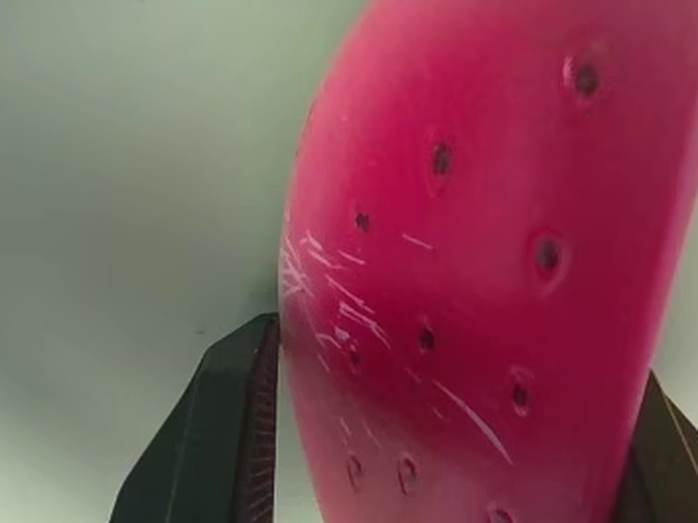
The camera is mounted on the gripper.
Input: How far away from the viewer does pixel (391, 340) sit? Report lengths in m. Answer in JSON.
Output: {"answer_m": 0.104}
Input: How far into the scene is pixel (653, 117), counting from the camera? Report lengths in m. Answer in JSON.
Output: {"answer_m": 0.071}
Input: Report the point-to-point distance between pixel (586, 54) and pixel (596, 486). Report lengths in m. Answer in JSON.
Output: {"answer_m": 0.048}
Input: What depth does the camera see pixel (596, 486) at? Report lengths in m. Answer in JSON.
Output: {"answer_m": 0.088}
